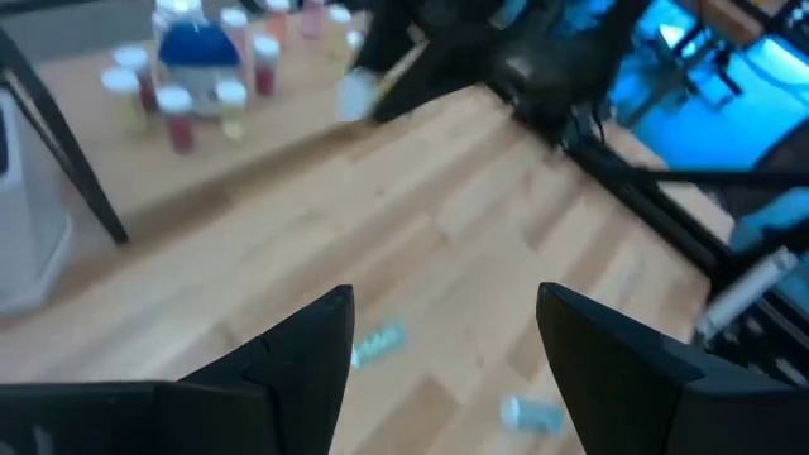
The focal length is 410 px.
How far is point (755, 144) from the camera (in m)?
2.685
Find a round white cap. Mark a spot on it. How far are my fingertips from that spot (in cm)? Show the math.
Where the fingertips would meet: pixel (446, 303), depth ≈ 11.0 cm
Round white cap: pixel (231, 90), depth ≈ 38.6 cm
Forward = object depth - fingertip depth = 38.6 - 11.0 = 27.6 cm
Right of the fingertips ≈ -17.8 cm
Down from the fingertips ≈ -15.3 cm
Distance = sqrt(forward^2 + right^2 + down^2) = sqrt(27.6^2 + (-17.8)^2 + (-15.3)^2) = 36.2 cm
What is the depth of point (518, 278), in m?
0.513
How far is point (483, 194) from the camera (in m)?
0.572
